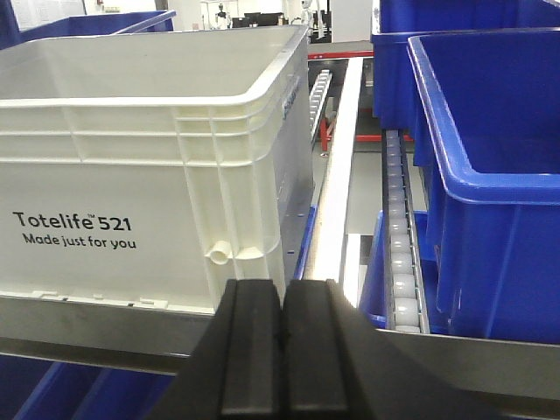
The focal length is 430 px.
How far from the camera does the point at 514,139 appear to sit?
712 millimetres

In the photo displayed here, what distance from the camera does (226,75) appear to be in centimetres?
57.6

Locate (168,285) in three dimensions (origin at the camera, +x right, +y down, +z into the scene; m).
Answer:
(-0.106, 0.086, 0.413)

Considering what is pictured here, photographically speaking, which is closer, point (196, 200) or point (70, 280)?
point (196, 200)

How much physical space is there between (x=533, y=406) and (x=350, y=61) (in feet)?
2.956

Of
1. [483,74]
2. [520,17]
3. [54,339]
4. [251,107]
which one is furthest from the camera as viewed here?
[520,17]

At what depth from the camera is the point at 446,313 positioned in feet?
1.298

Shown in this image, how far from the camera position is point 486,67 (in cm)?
66.9

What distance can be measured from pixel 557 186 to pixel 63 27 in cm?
125.0

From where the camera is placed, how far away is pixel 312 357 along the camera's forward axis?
0.085 m

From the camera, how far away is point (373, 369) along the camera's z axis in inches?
2.98

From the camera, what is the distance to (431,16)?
1.044 m

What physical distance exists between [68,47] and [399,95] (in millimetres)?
523

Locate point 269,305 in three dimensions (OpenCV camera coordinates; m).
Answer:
(-0.002, 0.026, 0.101)

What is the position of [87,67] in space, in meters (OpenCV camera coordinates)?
(-0.267, -0.179, 0.608)

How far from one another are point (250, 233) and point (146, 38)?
0.354 metres

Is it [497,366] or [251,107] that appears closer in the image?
[251,107]

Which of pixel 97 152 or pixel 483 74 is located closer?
pixel 97 152

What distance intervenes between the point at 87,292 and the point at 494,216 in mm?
388

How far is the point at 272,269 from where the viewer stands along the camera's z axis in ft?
1.251

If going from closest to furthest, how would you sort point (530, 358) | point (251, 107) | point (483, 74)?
point (251, 107)
point (530, 358)
point (483, 74)

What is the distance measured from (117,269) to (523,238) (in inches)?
13.73

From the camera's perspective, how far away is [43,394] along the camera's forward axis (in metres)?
0.810
